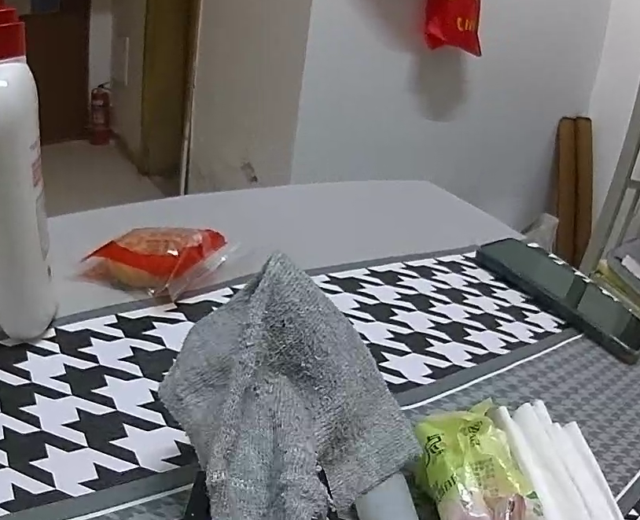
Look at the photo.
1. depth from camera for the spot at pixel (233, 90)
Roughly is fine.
160 cm
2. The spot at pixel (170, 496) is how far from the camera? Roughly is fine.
16 cm
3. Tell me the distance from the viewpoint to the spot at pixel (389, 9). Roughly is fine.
128 cm
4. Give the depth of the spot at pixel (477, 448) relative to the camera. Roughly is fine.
17 cm
